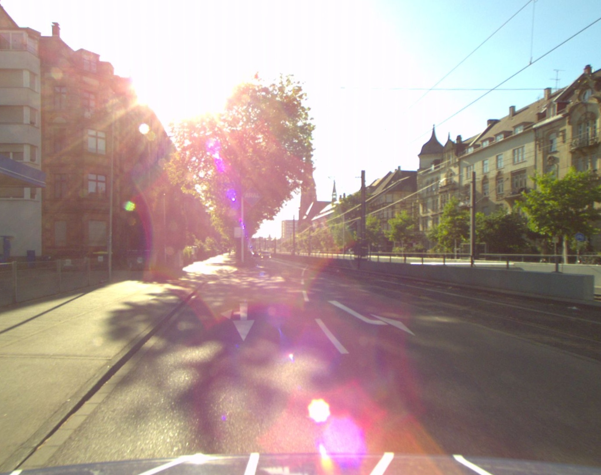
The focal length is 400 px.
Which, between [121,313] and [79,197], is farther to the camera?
[79,197]

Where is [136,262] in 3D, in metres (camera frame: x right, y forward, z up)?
(-11.65, 26.59, -1.78)

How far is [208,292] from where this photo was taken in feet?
51.9

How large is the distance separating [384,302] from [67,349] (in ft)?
28.4

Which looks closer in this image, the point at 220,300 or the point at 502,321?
the point at 502,321

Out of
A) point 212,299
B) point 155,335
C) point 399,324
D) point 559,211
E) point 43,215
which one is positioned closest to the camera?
point 155,335

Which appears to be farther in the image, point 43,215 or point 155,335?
point 43,215

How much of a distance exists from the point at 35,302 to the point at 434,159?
74.3m

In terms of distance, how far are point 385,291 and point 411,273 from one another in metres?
5.91

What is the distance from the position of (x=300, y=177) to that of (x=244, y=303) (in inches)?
1120

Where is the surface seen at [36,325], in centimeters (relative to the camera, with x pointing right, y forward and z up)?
(-548, 751, -181)

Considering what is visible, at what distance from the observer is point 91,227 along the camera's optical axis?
2942 centimetres

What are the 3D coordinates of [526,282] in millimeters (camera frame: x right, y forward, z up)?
(6656, 12753, -1397)

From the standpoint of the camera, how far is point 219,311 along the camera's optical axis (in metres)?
10.7

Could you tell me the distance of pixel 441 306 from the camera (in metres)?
11.4

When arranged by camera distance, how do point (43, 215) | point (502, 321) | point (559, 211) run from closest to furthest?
point (502, 321), point (43, 215), point (559, 211)

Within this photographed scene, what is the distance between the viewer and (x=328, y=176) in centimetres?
2825

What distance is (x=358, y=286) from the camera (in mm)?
17035

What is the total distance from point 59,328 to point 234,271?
77.6 feet

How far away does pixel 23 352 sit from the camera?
5564 millimetres

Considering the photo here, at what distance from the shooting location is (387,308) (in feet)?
35.3

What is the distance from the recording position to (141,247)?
96.6 ft

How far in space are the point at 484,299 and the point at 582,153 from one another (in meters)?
40.9
